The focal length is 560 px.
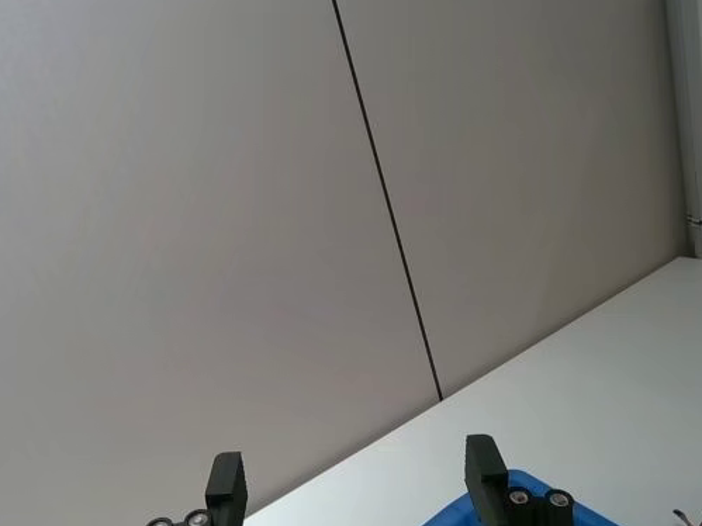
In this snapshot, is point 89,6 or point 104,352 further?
point 104,352

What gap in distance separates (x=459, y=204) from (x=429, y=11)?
190mm

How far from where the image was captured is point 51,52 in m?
0.395

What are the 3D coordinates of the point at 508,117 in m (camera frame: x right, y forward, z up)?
(0.168, 0.601, 0.156)

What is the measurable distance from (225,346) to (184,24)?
10.51 inches

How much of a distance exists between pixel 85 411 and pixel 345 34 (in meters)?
0.391

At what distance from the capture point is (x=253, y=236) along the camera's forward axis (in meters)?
0.484

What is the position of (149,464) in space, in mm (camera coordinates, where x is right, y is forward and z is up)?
(-173, 466, -173)

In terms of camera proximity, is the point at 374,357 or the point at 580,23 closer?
the point at 374,357

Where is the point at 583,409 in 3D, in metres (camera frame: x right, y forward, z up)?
(0.219, 0.523, -0.139)

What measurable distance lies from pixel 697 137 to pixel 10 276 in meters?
0.752

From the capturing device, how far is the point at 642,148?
0.707m

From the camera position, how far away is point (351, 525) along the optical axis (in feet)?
1.515

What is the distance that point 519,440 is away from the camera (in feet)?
1.659

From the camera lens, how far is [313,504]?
19.63 inches

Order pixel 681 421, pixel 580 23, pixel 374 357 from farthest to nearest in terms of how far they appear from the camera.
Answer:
1. pixel 580 23
2. pixel 374 357
3. pixel 681 421

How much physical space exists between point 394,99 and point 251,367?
0.286 meters

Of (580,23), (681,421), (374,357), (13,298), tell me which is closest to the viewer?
(13,298)

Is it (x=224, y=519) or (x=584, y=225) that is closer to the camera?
(x=224, y=519)

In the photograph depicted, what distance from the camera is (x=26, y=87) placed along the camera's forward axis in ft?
1.280

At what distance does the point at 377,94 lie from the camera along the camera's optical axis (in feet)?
1.719

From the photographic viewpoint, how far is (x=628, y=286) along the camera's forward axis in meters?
0.732

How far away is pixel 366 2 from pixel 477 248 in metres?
0.271
